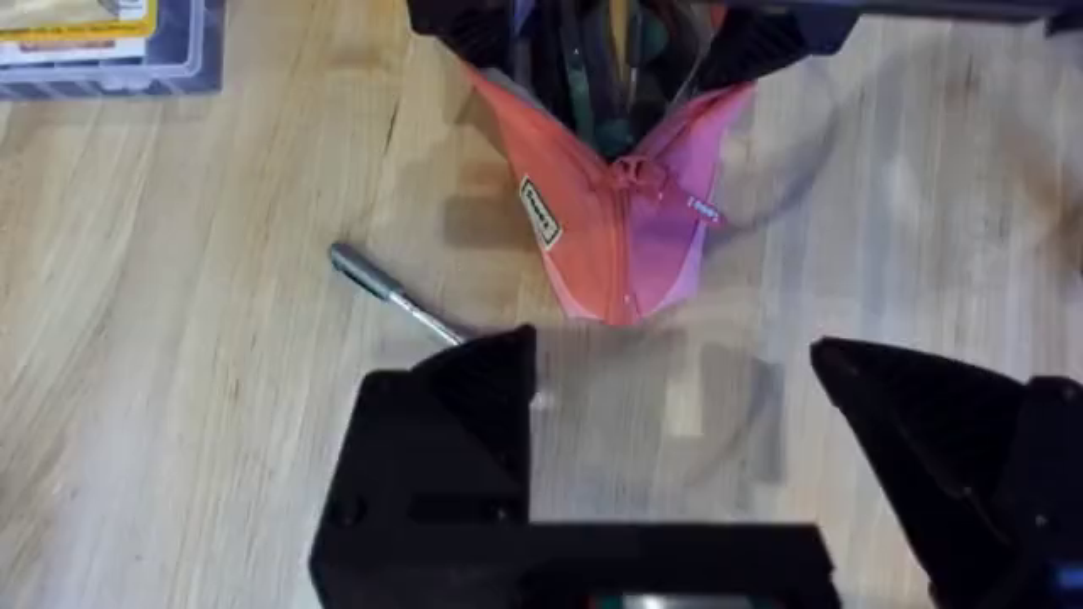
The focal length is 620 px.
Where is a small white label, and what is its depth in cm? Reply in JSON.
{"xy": [547, 227], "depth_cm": 31.3}
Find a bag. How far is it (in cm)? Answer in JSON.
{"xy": [621, 213], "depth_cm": 27.1}
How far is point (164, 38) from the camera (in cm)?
34.2
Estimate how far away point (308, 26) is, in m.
0.38
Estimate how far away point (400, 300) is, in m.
0.34
